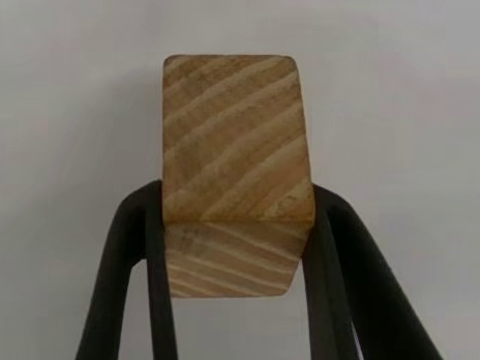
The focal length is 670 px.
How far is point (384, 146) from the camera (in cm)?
16.6
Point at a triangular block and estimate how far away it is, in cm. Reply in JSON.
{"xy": [237, 138], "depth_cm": 12.0}
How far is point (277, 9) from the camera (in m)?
0.155
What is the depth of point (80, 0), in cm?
15.2
